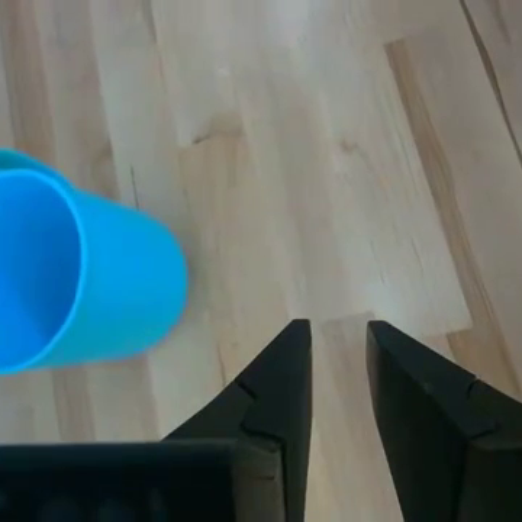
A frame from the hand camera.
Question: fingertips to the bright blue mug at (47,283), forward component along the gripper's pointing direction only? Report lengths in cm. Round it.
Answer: ~14 centimeters.

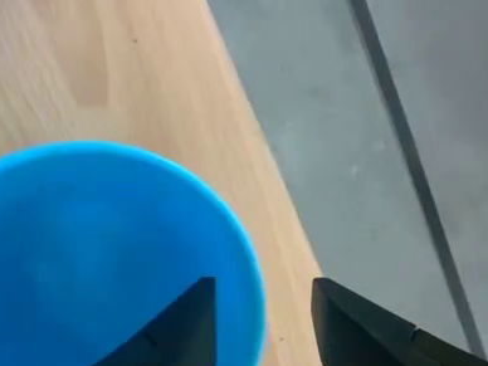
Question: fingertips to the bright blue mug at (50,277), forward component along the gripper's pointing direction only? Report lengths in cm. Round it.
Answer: ~4 centimeters.

